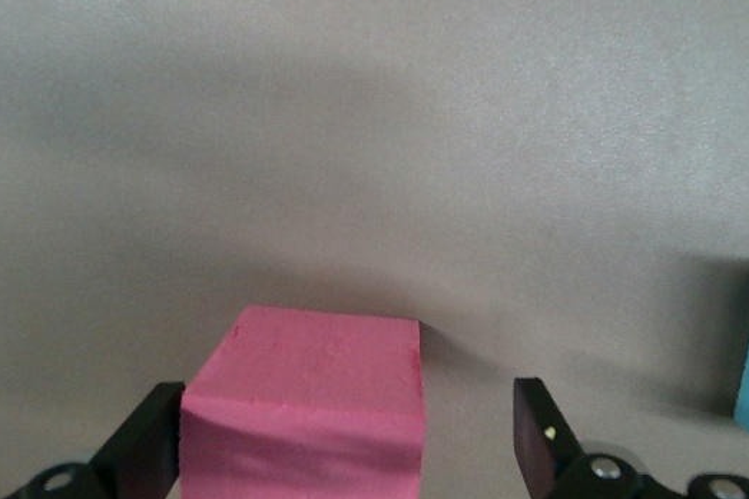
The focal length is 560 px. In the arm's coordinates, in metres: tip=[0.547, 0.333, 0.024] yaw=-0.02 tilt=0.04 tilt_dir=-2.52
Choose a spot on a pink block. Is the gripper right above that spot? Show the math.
Pink block: pixel (304, 422)
Spot straight below the gripper: (351, 386)
Offset right in the picture ≈ -0.008 m
Offset up in the picture ≈ 0.007 m (measured parallel to the ground, though from here the point appears below the landing spot)
Picture right, in the arm's axes = (cos(yaw), sin(yaw)) = (cos(-0.02), sin(-0.02)) = (1.000, -0.020)
Picture up, in the arm's axes = (-sin(yaw), cos(yaw)) = (0.020, 1.000)
Move = offset right · picture right + offset up · picture up = -0.008 · (1.000, -0.020) + 0.007 · (0.020, 1.000) = (-0.008, 0.007) m
New position = tip + move = (0.547, 0.333) + (-0.008, 0.007) = (0.539, 0.340) m
Length of the move = √((-0.008)² + 0.007²) = 0.011 m
Lined up (within 0.02 m)? 0.011 < 0.02, so yes
